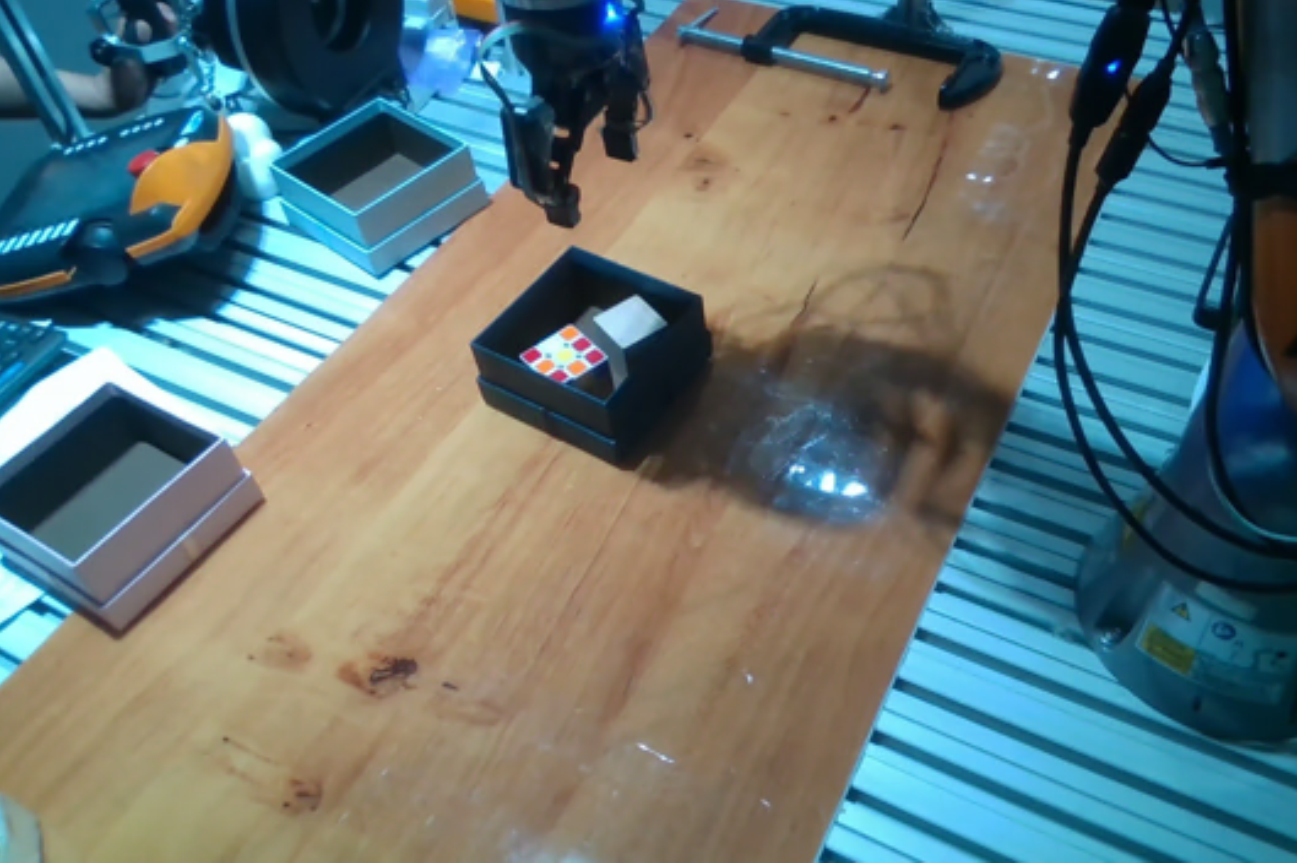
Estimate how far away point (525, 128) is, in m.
0.719
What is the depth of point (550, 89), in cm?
72.9
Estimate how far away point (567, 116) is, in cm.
74.9
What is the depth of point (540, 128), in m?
0.722
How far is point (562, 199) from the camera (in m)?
0.782
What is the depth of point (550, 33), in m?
0.699
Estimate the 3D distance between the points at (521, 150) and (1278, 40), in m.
0.453
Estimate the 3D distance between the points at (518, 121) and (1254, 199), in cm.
43.9
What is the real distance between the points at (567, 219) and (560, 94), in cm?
9.3
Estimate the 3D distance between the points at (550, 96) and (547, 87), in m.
0.006
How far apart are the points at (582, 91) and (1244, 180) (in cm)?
42.4
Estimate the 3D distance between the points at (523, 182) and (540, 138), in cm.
3.8
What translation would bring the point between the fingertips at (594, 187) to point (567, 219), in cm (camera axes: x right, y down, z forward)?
-1.4, 3.0, -3.7
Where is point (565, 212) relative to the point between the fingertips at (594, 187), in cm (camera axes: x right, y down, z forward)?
-1.5, 2.6, -4.1
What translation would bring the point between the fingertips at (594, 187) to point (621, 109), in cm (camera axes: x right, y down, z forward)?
2.0, -5.6, -0.5
